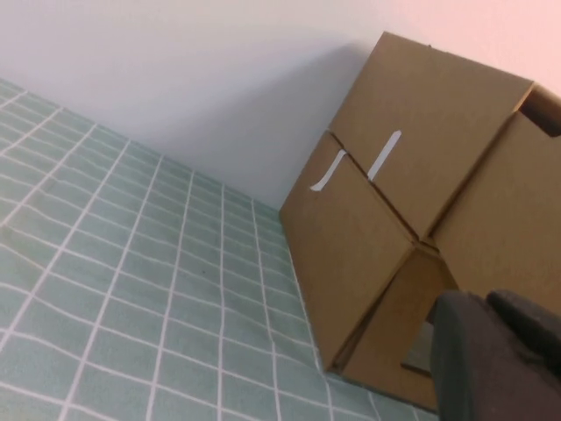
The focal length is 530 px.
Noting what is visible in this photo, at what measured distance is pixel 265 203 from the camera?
28.74 inches

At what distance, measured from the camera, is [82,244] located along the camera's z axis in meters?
0.432

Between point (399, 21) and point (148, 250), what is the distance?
408 millimetres

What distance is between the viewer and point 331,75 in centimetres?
66.3

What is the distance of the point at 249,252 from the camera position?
57.6 cm

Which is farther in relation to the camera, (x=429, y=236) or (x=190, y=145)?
(x=190, y=145)

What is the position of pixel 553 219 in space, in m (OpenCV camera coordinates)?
(0.162, 0.001, 0.311)

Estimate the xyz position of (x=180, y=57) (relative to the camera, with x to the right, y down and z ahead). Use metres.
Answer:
(-0.115, -0.194, 0.646)

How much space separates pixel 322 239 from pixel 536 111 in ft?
0.808

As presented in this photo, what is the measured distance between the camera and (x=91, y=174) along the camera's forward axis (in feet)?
1.799

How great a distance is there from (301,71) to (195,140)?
161mm

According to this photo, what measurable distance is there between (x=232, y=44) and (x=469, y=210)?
378mm

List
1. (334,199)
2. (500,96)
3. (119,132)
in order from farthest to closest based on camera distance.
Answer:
(119,132)
(334,199)
(500,96)

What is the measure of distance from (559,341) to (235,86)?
610mm

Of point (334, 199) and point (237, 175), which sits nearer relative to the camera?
point (334, 199)

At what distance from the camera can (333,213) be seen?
563mm

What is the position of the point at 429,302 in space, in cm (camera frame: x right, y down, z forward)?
(12.4, 6.8, 42.9)

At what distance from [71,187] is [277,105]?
284mm

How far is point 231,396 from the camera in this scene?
366mm

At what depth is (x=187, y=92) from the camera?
66.4cm

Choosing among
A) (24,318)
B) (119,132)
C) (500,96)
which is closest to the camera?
(24,318)

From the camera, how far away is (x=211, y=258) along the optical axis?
52.1cm

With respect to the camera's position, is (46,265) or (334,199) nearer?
(46,265)
